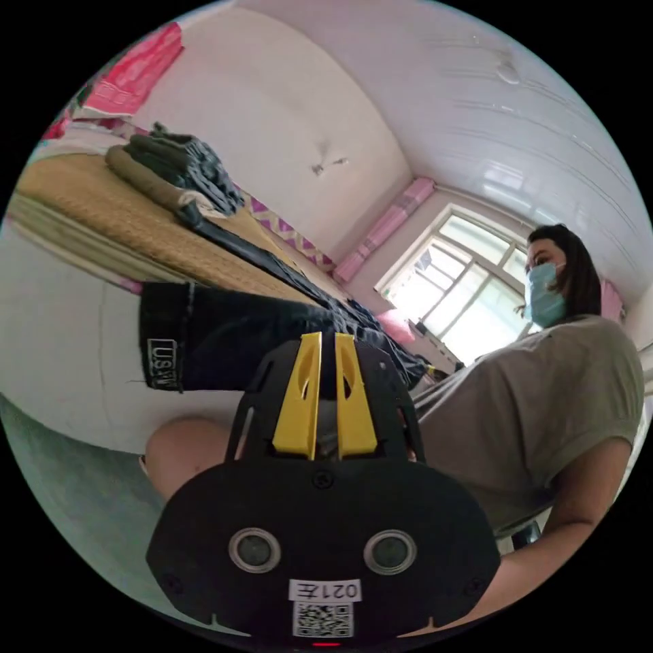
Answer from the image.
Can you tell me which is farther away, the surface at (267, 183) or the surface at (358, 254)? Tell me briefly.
I'd go with the surface at (358, 254).
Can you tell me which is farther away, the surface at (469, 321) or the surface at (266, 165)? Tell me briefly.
I'd go with the surface at (469, 321).
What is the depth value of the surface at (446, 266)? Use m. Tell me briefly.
Somewhere near 2.2 m.
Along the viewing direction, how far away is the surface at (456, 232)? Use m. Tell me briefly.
It's about 2.1 m away.
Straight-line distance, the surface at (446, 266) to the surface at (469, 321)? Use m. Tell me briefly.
My estimate is 0.8 m.
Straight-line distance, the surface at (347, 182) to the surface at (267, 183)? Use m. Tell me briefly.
Approximately 1.1 m.
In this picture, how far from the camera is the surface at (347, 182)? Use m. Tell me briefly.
That's 2.1 m.
